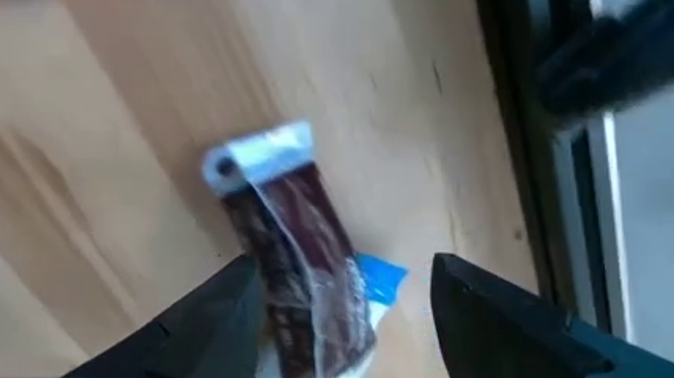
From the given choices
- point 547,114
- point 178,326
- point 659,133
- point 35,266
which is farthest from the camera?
point 659,133

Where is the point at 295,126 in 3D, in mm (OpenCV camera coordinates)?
(-11, -17, 138)

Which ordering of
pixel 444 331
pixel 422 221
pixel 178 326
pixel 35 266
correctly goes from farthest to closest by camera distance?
pixel 422 221
pixel 35 266
pixel 444 331
pixel 178 326

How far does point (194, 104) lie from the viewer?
12.5cm

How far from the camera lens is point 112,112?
11.7 centimetres

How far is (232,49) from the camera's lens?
0.124 meters

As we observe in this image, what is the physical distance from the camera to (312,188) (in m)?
0.133

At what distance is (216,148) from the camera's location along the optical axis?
129 millimetres

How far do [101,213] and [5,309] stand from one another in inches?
1.35

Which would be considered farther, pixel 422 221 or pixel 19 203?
pixel 422 221

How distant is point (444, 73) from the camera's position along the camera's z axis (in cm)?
15.1

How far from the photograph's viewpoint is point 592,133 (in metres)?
0.150

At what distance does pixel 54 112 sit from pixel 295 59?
59mm

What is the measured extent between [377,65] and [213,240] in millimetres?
66

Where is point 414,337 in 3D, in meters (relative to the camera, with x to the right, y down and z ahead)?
(0.028, 0.054, 0.187)

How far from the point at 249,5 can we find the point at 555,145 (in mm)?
97

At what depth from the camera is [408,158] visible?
15.7 centimetres

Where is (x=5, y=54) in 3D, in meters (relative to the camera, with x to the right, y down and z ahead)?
(-0.071, -0.029, 0.104)

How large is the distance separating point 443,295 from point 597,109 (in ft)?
0.236

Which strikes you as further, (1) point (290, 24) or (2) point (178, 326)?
(1) point (290, 24)

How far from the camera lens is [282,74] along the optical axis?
0.131 m

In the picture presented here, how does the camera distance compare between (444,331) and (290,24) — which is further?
(290,24)
